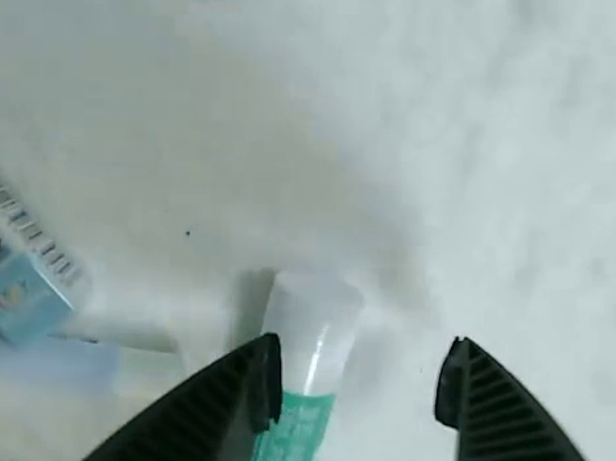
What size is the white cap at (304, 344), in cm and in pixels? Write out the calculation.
True span ≈ 2.7 cm
Edges: (293, 391), (323, 273)
Span in pixels = √((323 - 293)² + (391 - 273)²) = 122 px
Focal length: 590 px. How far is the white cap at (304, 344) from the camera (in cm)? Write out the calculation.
Depth = focal length · true span / span in pixels = 590 · 2.7 / 122 = 13.1 cm
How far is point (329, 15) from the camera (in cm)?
11.8
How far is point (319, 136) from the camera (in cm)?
12.5
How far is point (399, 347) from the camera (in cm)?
14.1
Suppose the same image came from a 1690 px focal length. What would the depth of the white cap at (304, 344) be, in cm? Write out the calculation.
Depth = focal length · true span / span in pixels = 1690 · 2.7 / 122 = 37.4 cm
